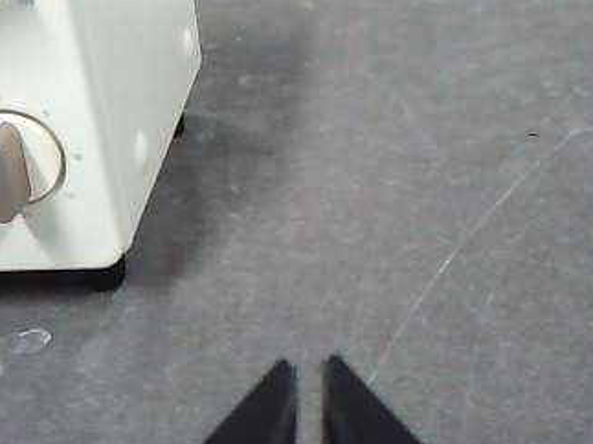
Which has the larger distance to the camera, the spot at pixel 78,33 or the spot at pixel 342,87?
spot at pixel 342,87
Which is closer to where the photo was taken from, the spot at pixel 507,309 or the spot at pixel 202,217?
spot at pixel 507,309
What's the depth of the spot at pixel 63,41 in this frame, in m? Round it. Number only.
0.27
